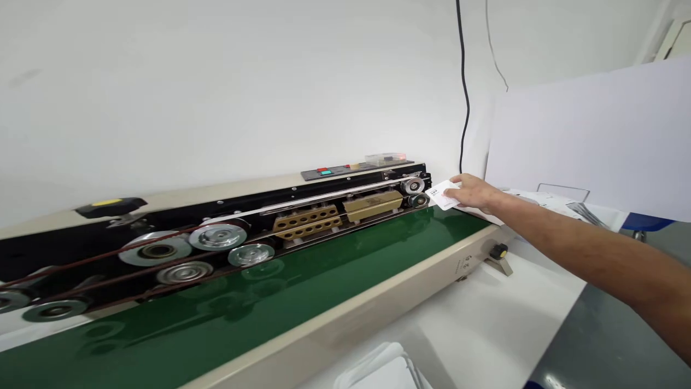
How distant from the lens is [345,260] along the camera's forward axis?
34.8 centimetres

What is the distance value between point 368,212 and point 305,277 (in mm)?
173

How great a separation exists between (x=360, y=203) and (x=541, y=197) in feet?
1.64

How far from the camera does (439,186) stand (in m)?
0.33

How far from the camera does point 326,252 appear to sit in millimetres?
344

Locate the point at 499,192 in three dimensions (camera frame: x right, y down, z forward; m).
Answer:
(0.211, -0.003, 0.191)

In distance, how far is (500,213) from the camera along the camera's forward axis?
0.19 meters

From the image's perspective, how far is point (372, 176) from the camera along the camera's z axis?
1.164ft

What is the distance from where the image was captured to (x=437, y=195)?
31.9 cm

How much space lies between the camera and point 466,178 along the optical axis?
0.840ft

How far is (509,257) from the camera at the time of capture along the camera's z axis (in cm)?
29.1

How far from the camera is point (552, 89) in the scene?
0.43 meters

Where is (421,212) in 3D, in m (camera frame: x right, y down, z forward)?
(0.166, 0.054, 0.368)

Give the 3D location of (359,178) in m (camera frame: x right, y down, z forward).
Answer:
(0.026, -0.040, 0.350)

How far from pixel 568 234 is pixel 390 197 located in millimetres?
271
